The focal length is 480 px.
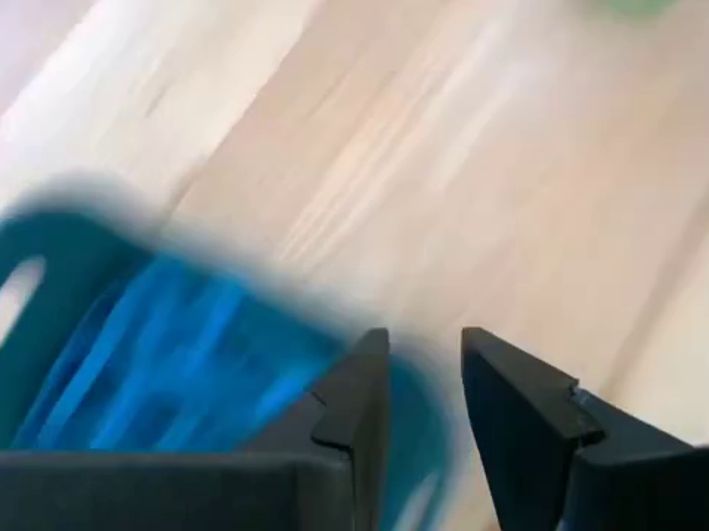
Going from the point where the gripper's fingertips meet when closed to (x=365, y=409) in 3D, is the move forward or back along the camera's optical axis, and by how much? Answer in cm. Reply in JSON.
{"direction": "back", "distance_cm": 4.1}

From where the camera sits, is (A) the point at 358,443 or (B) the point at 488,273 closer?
(A) the point at 358,443

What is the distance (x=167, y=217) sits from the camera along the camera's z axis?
0.21 meters

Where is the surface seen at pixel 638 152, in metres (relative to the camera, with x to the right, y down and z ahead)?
(0.123, -0.049, 0.200)

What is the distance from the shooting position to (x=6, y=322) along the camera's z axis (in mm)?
172

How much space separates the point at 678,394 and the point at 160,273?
0.20 metres

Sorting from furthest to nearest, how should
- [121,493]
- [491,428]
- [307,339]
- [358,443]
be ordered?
[307,339] → [491,428] → [358,443] → [121,493]

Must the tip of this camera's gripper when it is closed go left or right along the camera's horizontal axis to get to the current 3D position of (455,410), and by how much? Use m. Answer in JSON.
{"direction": "right", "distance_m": 0.024}

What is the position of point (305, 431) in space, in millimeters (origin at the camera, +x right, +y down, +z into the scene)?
(-6, 21, 61)

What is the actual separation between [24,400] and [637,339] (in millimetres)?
234

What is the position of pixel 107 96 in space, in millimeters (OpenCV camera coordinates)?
(-112, -77, 221)

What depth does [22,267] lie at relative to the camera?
15.9 cm

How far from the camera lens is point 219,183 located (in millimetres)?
210

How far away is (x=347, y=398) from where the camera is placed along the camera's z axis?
7.0 centimetres

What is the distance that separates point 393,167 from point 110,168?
0.408ft

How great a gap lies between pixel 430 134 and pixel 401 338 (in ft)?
0.29

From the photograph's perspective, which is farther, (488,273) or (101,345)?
(488,273)

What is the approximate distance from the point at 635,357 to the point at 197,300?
170 mm

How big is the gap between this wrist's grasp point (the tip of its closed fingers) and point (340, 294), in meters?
0.09

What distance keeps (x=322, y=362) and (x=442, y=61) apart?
0.14 m

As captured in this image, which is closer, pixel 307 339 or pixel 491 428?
pixel 491 428

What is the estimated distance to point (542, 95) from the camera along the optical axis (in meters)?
0.21

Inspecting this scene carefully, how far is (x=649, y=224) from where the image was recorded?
0.637 feet

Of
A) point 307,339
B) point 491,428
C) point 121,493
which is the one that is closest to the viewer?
point 121,493

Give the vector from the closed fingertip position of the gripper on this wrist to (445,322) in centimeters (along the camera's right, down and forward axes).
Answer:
(2.2, 0.3, 8.4)

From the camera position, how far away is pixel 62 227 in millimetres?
158

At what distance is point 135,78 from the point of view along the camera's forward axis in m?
0.22
